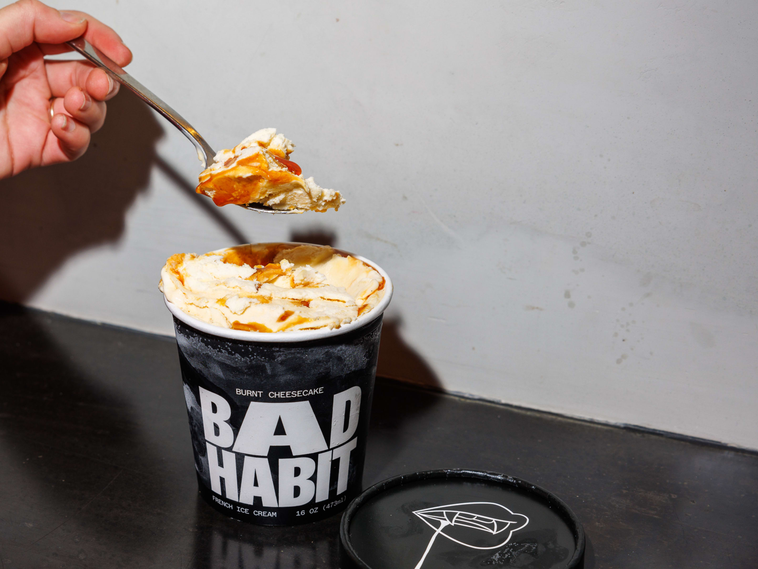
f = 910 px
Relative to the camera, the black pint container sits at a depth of 15.3 inches.
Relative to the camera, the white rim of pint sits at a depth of 14.6 inches.
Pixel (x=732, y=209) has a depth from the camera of 16.9 inches.
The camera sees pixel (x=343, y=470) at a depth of 16.3 inches.
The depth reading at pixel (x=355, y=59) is 18.4 inches.
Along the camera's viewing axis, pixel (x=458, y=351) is 20.0 inches out.
